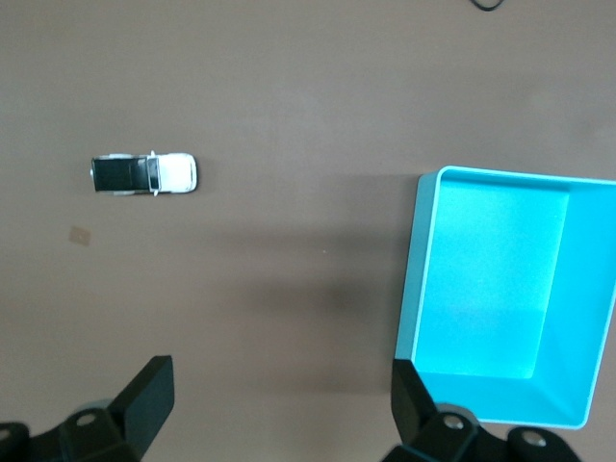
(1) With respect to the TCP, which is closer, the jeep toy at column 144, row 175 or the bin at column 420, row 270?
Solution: bin
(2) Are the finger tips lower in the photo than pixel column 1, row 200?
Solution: yes
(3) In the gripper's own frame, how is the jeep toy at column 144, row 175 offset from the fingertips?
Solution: left 205 mm / up 96 mm / forward 342 mm
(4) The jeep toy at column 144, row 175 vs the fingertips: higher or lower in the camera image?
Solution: higher
